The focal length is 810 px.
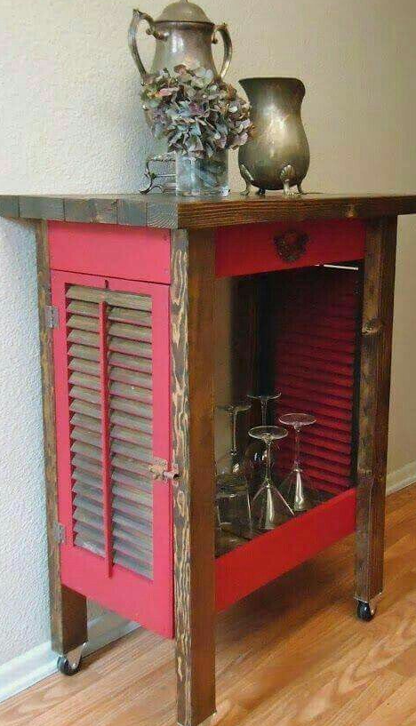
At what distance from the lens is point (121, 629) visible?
6.10 ft

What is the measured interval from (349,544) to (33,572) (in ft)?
3.31

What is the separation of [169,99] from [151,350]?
440mm

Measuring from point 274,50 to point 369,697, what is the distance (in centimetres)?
154

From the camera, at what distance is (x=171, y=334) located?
1.33 m

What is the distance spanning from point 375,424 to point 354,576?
18.5 inches

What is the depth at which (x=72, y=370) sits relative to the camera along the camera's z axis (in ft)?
5.02

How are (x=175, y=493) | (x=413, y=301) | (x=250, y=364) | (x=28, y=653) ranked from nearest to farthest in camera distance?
(x=175, y=493)
(x=28, y=653)
(x=250, y=364)
(x=413, y=301)

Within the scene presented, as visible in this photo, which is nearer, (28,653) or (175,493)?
(175,493)

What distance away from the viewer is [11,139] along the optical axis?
4.92 feet

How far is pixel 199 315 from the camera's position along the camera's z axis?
1.31 metres

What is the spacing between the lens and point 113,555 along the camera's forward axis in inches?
59.9

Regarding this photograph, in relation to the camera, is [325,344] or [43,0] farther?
[325,344]

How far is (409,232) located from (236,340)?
91 cm

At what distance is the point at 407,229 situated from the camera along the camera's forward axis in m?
2.66

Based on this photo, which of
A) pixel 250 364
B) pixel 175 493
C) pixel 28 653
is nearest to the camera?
pixel 175 493

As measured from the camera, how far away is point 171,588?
1415mm

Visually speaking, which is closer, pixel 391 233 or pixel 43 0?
pixel 43 0

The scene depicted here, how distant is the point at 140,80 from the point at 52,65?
231 millimetres

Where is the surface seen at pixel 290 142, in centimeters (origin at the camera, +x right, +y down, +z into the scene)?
(17, -46, 167)

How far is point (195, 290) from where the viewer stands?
129cm

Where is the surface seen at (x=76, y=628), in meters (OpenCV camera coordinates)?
(-0.28, 0.55, 1.69)

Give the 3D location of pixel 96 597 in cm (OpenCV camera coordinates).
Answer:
(-22, 45, 157)
